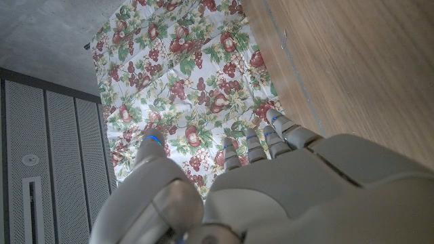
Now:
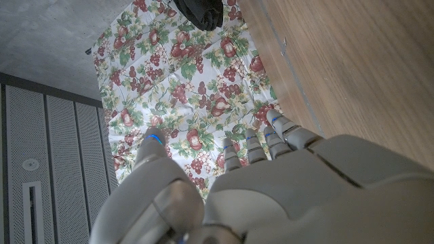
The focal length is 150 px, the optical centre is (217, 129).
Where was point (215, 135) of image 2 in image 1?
[214, 132]
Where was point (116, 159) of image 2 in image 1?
[114, 155]
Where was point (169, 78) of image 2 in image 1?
[168, 74]
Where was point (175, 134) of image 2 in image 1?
[173, 131]
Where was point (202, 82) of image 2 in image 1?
[201, 78]
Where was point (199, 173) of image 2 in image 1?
[197, 170]
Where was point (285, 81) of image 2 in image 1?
[285, 77]
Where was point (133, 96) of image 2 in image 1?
[131, 92]
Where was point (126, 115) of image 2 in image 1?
[124, 111]
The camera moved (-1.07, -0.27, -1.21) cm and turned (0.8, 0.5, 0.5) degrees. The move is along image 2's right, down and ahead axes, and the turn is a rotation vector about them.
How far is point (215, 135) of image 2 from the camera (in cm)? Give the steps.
Same point in image 1: (214, 132)
Lens distortion: small
Without the rotation = (214, 132) rotated by (-0.8, -0.5, -0.5) degrees = (213, 134)
Disparity in x = 213 - 215 = -2 px, too small to triangulate
Estimated depth ≈ 62.4 cm
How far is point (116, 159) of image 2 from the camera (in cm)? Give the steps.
Same point in image 1: (114, 155)
Lens distortion: small
Without the rotation = (114, 155) rotated by (-0.8, -0.5, -0.5) degrees = (112, 158)
Disparity in x = 112 - 116 = -4 px, too small to triangulate
Estimated depth ≈ 78.5 cm
